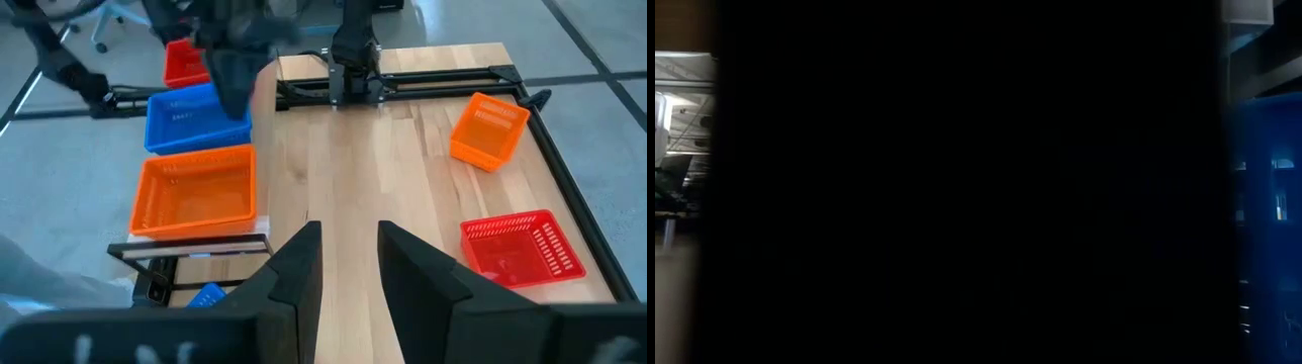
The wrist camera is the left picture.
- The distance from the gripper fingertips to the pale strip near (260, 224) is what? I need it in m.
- around 0.349 metres
